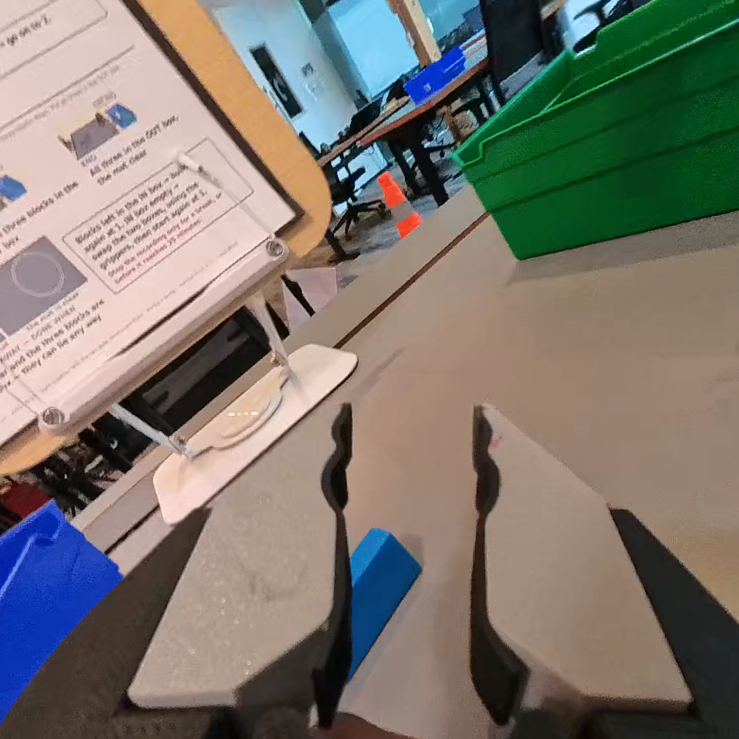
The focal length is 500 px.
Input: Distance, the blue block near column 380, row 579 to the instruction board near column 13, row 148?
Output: ~36.7 cm
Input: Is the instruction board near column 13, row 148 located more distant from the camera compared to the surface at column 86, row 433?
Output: no
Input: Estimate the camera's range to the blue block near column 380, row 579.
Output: ~20.8 cm
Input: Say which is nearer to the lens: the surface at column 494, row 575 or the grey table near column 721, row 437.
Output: the surface at column 494, row 575
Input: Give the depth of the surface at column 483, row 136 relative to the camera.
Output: ~45.4 cm
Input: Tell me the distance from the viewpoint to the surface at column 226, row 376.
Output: ~182.5 cm
